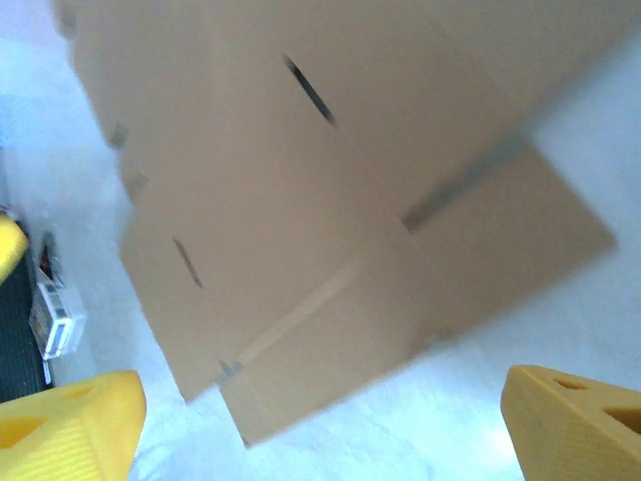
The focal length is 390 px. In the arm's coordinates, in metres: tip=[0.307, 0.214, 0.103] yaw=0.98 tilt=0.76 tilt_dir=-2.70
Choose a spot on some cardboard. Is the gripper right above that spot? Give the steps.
Cardboard: pixel (301, 221)
Where the gripper would land: (458, 310)
Offset right in the picture ≈ -0.083 m
Offset up in the picture ≈ 0.034 m
Picture right, in the arm's axes = (cos(yaw), sin(yaw)) = (cos(0.98), sin(0.98)) = (0.557, 0.830)
Picture up, in the arm's axes = (-sin(yaw), cos(yaw)) = (-0.830, 0.557)
Move = offset right × picture right + offset up × picture up = -0.083 × (0.557, 0.830) + 0.034 × (-0.830, 0.557) = (-0.074, -0.050) m
Goal = tip + move = (0.307, 0.214) + (-0.074, -0.050) = (0.233, 0.164) m
Length of the move = √((-0.074)² + (-0.050)²) = 0.089 m
Lined up (within 0.02 m)? 0.089 ≥ 0.02, so no
